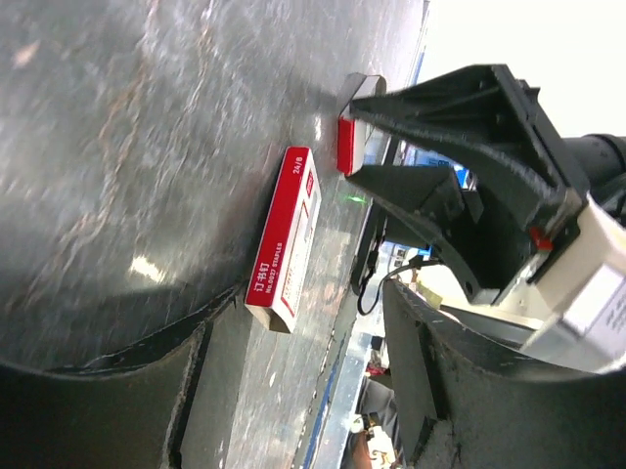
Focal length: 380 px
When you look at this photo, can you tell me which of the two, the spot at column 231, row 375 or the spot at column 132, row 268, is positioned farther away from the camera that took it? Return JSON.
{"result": "spot at column 231, row 375"}

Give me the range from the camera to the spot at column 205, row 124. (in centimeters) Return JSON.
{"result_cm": 10.4}

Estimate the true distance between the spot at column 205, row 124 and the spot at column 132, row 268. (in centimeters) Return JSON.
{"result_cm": 4.2}

